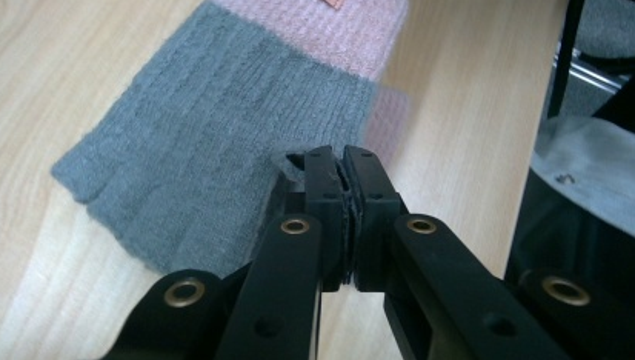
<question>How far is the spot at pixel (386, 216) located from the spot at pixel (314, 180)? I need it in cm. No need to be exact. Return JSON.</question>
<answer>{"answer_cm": 2}</answer>
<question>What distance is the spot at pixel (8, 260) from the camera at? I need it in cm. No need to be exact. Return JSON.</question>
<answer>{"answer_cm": 17}</answer>
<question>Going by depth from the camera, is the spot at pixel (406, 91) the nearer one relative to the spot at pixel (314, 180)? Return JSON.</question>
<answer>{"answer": false}</answer>
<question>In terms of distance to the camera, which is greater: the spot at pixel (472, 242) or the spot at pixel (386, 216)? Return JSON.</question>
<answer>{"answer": "spot at pixel (472, 242)"}</answer>
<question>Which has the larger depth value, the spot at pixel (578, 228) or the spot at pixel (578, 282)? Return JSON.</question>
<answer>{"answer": "spot at pixel (578, 228)"}</answer>
